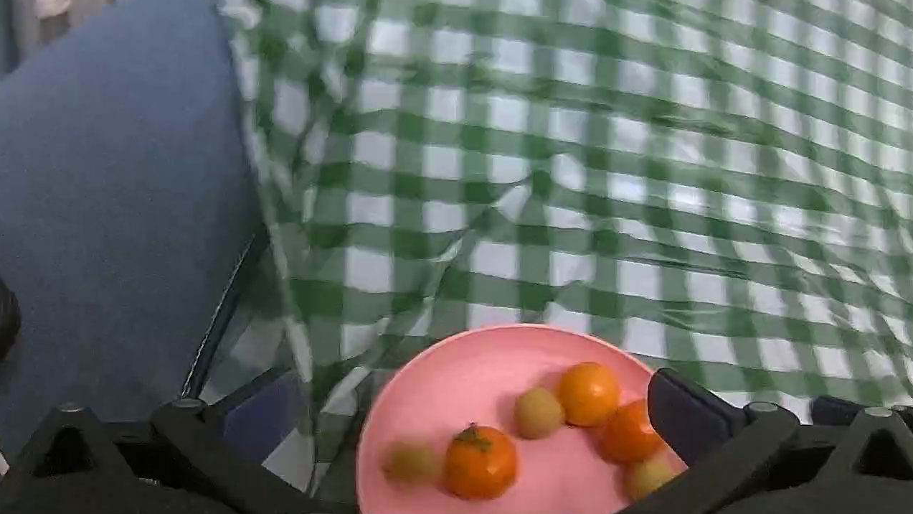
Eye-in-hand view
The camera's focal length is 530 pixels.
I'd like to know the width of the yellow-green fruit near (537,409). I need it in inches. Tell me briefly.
roughly 1.1 inches
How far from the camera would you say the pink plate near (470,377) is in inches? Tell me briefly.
Estimated at 12.2 inches.
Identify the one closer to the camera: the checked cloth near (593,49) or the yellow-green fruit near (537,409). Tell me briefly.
Looks like the yellow-green fruit.
